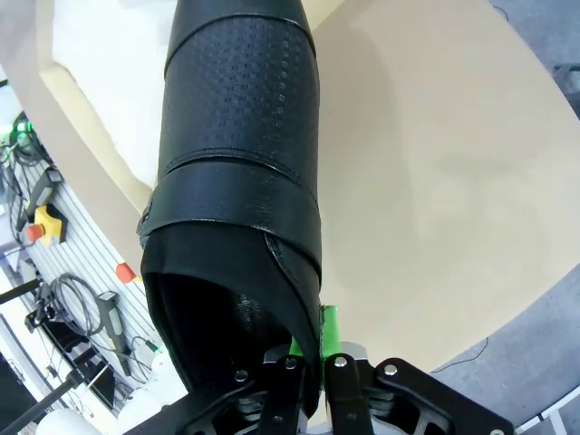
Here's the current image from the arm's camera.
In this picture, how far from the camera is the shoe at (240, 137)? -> 105 mm
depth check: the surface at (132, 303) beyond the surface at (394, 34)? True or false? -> true
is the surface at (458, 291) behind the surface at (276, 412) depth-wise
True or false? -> true
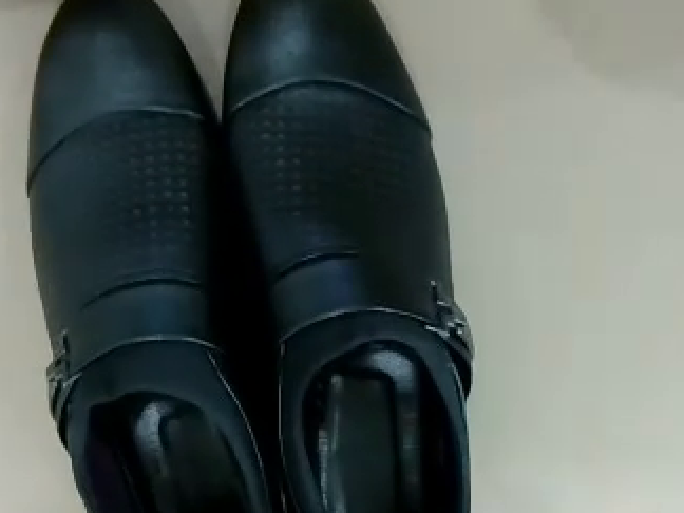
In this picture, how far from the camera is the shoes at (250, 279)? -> 272 mm
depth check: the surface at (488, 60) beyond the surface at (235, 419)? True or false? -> true
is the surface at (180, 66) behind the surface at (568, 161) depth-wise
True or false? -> false
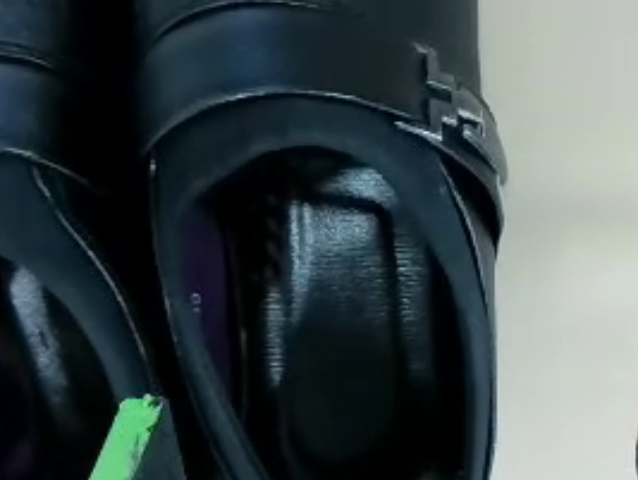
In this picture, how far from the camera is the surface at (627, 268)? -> 256 mm
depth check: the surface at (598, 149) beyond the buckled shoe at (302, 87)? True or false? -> true
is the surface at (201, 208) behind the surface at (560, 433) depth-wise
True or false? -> false
